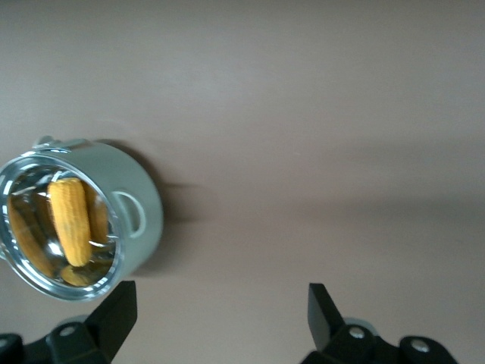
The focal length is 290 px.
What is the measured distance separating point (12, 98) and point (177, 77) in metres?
0.347

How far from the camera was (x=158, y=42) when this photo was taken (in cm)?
46.4

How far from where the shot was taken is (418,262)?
1.503 ft

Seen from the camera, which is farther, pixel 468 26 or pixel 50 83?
pixel 50 83

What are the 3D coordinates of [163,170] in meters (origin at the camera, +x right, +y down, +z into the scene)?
(-0.144, -0.023, 0.521)

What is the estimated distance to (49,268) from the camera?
501mm

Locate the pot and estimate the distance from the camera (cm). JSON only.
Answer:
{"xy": [140, 216], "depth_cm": 45.1}

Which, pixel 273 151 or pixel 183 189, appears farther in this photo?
pixel 183 189

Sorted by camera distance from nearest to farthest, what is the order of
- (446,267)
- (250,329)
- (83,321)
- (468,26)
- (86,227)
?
(83,321), (468,26), (446,267), (86,227), (250,329)

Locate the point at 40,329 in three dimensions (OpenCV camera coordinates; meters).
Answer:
(-0.495, 0.355, 0.708)

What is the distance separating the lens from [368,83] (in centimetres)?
41.1

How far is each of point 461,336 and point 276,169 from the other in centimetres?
40.4

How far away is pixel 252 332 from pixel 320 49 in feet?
1.675

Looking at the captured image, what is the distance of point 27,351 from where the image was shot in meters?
0.102

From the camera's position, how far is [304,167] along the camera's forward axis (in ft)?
1.515

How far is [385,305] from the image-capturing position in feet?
1.604

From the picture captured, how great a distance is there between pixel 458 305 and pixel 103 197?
1.859 ft

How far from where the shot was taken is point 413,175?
42.8 cm
